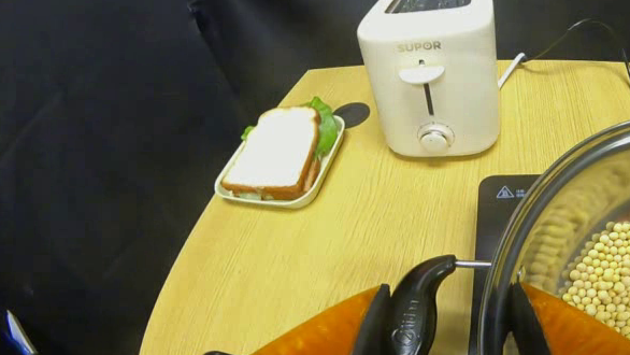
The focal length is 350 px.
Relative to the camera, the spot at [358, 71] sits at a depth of 51 centimetres.
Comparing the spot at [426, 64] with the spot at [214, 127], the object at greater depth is the spot at [214, 127].
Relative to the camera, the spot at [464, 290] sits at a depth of 21 centimetres.
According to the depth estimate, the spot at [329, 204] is 33 centimetres from the camera.
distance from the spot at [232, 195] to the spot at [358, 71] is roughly 30 centimetres
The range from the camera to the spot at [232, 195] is 36 centimetres.
